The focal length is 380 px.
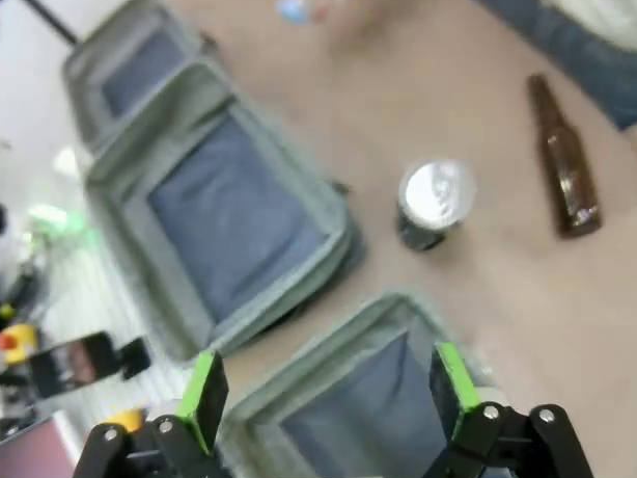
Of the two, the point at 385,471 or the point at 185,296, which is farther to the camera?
the point at 185,296

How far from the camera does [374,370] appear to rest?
35.8 centimetres

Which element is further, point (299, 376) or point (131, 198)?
point (131, 198)

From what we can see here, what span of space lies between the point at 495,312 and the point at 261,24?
0.536m

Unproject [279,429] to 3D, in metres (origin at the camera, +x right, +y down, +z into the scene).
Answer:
(-0.041, 0.199, 0.360)

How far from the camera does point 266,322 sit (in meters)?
0.344

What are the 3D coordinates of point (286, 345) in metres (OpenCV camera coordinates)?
(-0.034, 0.115, 0.397)

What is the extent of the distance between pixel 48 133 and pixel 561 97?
1.251 metres

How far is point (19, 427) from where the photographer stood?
1.726ft

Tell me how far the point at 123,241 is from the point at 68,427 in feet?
1.473

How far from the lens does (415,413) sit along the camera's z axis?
33.8cm

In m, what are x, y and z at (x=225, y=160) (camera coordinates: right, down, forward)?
(-0.120, -0.102, 0.476)

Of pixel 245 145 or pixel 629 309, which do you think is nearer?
pixel 629 309

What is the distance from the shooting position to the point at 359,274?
39.9 centimetres

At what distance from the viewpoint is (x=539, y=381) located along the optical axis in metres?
0.323

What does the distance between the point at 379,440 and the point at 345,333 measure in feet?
0.426

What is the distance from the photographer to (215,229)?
1.481 feet

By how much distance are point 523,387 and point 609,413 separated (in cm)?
11.7

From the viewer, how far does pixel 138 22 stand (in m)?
0.576

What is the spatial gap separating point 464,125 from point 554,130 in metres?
0.111

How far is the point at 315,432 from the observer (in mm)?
355
